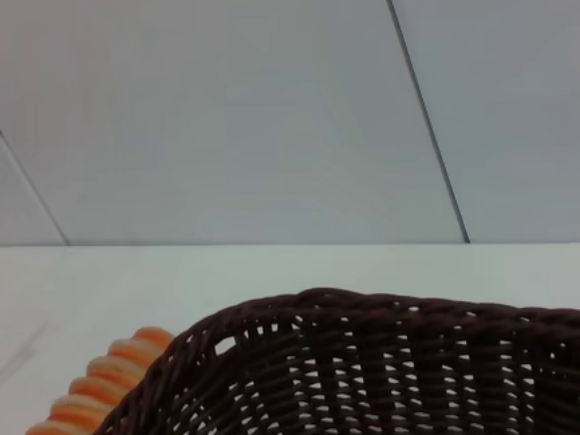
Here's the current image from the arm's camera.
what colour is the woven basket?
the woven basket is dark brown.
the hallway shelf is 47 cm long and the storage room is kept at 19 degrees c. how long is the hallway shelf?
the hallway shelf is 47 cm long.
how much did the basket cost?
can't tell from the photo
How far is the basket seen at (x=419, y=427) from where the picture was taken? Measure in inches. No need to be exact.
The depth of the basket seen at (x=419, y=427) is 12 in.
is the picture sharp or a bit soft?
a bit soft
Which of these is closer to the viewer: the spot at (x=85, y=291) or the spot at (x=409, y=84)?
Of the two, the spot at (x=85, y=291) and the spot at (x=409, y=84), the one nearest the camera is the spot at (x=409, y=84).
